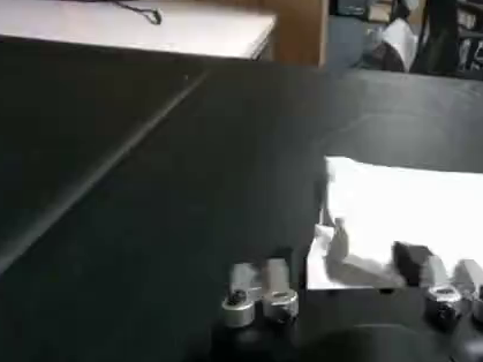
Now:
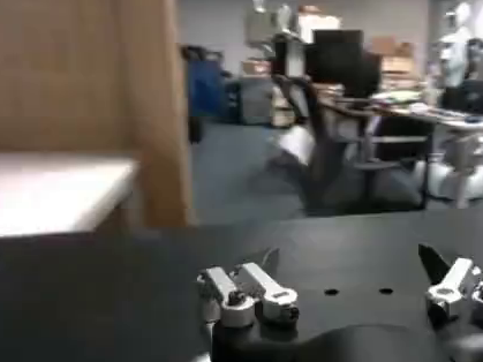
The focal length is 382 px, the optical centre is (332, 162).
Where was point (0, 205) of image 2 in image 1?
[180, 33]
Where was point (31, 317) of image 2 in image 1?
[259, 109]
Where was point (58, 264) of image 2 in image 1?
[257, 78]
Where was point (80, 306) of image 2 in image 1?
[294, 109]
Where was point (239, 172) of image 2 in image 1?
[334, 61]
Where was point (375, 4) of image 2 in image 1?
out of view
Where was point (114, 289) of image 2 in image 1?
[317, 103]
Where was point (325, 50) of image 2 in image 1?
out of view
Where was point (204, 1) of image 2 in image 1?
out of view
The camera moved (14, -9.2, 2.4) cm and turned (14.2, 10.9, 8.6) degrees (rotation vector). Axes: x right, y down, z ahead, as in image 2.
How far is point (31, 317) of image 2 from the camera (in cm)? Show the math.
Match in image 1: (259, 109)
Lens distortion: small
With the camera's turn undone = (259, 109) rotated by (-14.2, -10.9, -8.6) degrees = (179, 222)
Parallax in x = 179 - 31 = 148 px
Pixels from centre = 179 - 332 = -153 px
Depth = (focal length * move right - pixels from centre * move ahead) / parallax = (382 * 14 - (-153) * 2.4) / 148 = (5348 - (-367.2)) / 148 = 5715.2 / 148 = 38.6 cm
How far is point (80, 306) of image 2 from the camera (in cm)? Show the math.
Match in image 1: (294, 109)
Lens distortion: small
With the camera's turn undone = (294, 109) rotated by (-14.2, -10.9, -8.6) degrees = (218, 216)
Parallax in x = 218 - 80 = 138 px
Pixels from centre = 218 - 332 = -114 px
Depth = (focal length * move right - pixels from centre * move ahead) / parallax = (382 * 14 - (-114) * 2.4) / 138 = (5348 - (-273.6)) / 138 = 5621.6 / 138 = 40.7 cm
